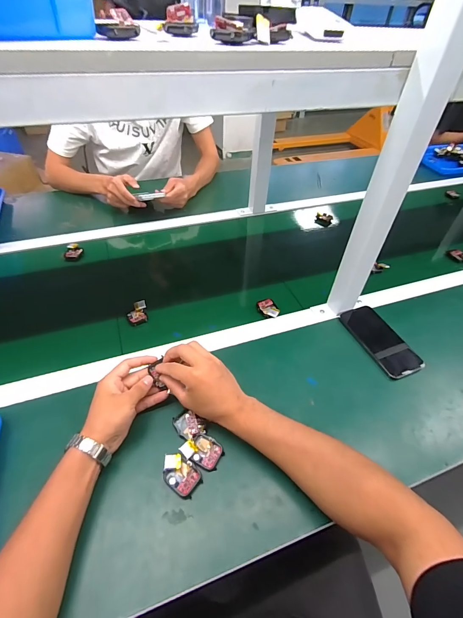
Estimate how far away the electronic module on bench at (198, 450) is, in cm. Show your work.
Edges: (179, 448), (216, 467)
Physical span across the view ~ 5.9 cm
Span in pixels = sqrt((216 - 179)**2 + (467 - 448)**2) = 42 px
Focal length ~ 310 px
Depth = focal length * physical span / span in pixels = 310 * 5.9 / 42 = 43.5 cm
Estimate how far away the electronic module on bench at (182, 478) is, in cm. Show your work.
Edges: (164, 457), (196, 486)
Physical span across the view ~ 5.8 cm
Span in pixels = sqrt((196 - 164)**2 + (486 - 457)**2) = 43 px
Depth = focal length * physical span / span in pixels = 310 * 5.8 / 43 = 41.8 cm
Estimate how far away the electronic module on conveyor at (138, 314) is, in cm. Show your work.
Edges: (137, 301), (137, 325)
Physical span across the view ~ 4.8 cm
Span in pixels = 325 - 301 = 24 px
Depth = focal length * physical span / span in pixels = 310 * 4.8 / 24 = 62.0 cm
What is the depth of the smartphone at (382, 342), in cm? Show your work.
Edges: (349, 310), (411, 374)
Physical span across the view ~ 16.9 cm
Span in pixels = sqrt((411 - 349)**2 + (374 - 310)**2) = 89 px
Depth = focal length * physical span / span in pixels = 310 * 16.9 / 89 = 58.9 cm
